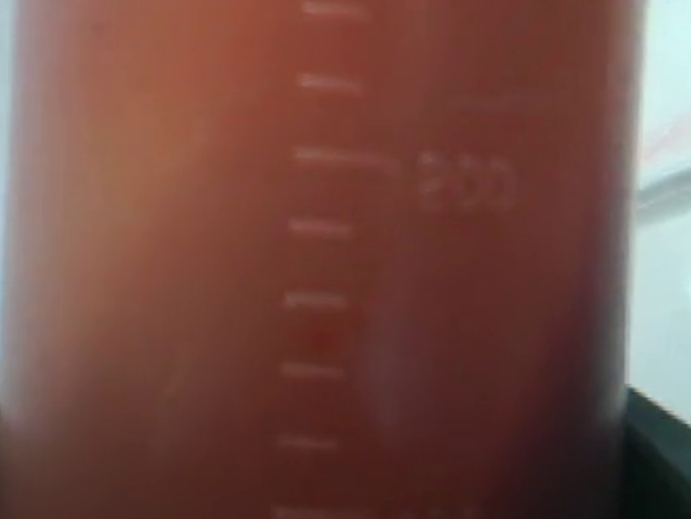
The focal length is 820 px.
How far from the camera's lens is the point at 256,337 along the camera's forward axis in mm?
75

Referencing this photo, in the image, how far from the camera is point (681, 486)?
3.41 inches

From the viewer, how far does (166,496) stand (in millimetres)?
77

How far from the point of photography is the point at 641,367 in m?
0.348

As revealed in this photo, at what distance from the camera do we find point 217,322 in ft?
0.246

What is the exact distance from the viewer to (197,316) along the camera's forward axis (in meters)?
0.075

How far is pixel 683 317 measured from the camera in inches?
13.69

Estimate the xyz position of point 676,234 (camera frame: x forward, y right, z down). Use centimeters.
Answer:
(36.6, 14.1, -1.1)

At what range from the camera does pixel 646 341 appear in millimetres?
352

